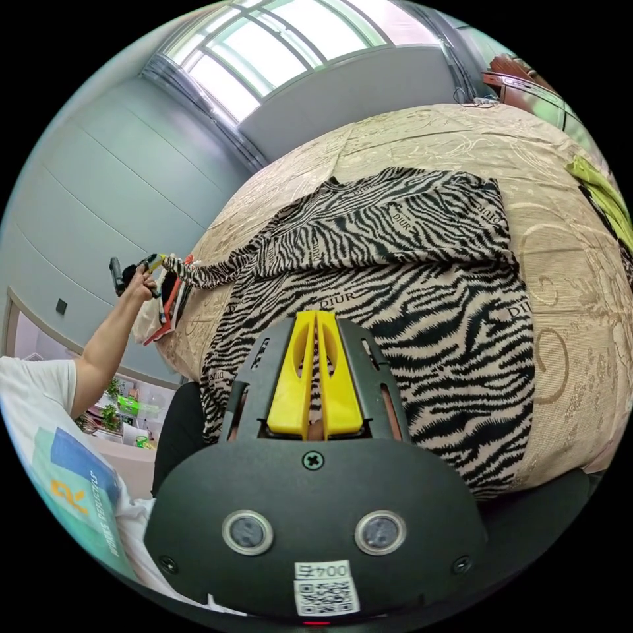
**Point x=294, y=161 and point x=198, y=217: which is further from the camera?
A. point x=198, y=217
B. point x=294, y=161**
A. point x=198, y=217

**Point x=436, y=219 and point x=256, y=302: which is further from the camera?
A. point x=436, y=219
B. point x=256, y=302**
B. point x=256, y=302

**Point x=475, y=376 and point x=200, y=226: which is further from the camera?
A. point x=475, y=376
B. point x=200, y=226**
B. point x=200, y=226

